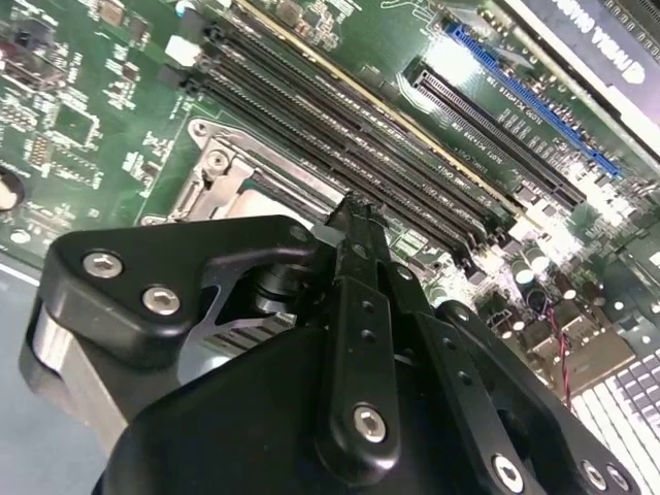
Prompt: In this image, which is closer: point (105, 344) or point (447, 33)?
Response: point (105, 344)

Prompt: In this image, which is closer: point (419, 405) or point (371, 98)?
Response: point (419, 405)

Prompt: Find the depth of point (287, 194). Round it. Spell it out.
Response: eighteen centimetres

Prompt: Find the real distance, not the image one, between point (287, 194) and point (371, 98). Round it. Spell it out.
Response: five centimetres

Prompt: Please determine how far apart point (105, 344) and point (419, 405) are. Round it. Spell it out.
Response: six centimetres

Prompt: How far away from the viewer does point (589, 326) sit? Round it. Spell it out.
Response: twenty centimetres

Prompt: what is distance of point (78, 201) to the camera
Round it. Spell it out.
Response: nineteen centimetres

